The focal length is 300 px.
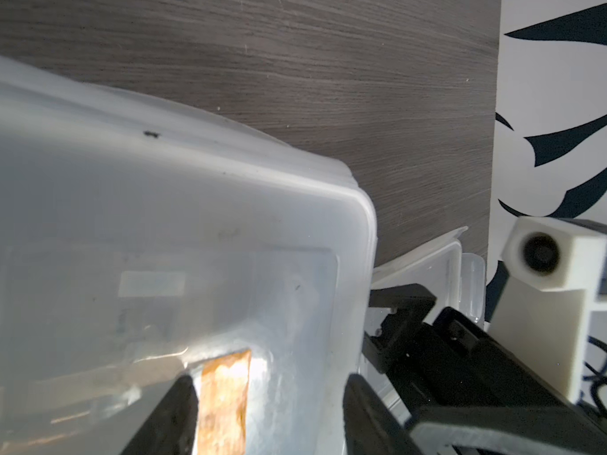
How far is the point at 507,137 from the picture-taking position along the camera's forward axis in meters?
0.505

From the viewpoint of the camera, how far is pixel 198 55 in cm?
15.9

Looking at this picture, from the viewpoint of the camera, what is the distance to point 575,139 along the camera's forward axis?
45.4 cm

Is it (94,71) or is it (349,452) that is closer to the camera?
(349,452)

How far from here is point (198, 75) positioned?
160 mm

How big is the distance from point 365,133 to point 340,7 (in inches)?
3.61

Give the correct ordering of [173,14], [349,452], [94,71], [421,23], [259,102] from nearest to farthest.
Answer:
[349,452]
[94,71]
[173,14]
[259,102]
[421,23]

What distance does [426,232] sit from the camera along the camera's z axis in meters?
0.358

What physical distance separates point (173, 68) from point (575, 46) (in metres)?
0.524

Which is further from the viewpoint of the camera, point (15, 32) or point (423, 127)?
point (423, 127)

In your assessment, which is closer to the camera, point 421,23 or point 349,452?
point 349,452

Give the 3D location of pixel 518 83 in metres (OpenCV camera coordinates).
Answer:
(0.308, -0.199, 0.482)

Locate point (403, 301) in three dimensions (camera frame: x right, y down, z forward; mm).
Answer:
(61, 44, 201)

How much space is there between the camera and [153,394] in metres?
0.140

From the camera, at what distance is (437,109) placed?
0.346 m

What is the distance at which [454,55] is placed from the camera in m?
0.363

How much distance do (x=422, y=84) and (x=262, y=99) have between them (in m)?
0.201

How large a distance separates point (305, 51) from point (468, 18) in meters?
0.278

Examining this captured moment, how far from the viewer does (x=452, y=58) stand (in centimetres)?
36.0

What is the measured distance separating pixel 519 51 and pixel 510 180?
6.80 inches

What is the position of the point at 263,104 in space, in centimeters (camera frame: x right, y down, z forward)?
(-2.7, -7.5, 19.2)

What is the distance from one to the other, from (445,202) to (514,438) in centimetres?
29.2

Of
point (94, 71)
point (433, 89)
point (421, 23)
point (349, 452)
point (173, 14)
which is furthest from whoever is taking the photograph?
point (433, 89)
